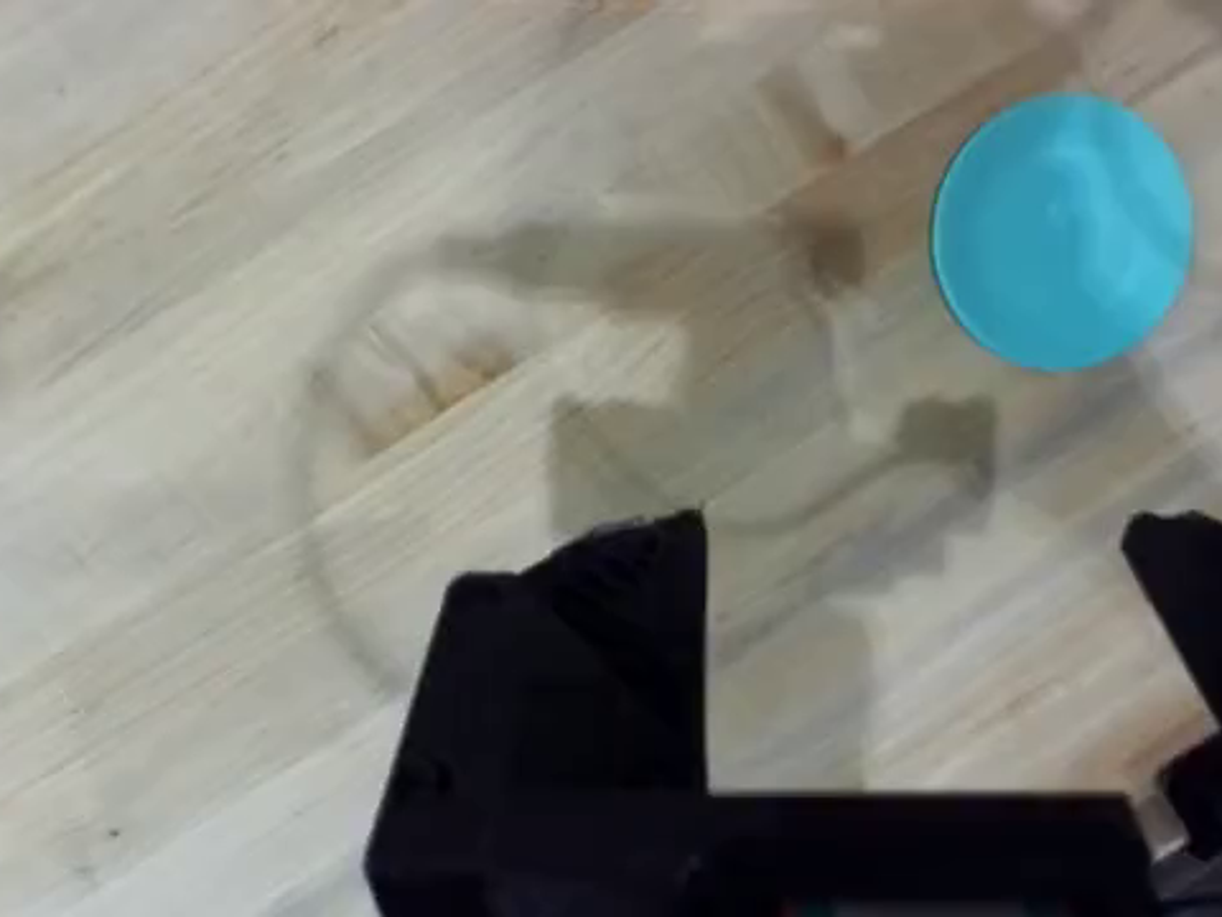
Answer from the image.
The estimated width of the pale sky-blue plate is 0.11 metres.
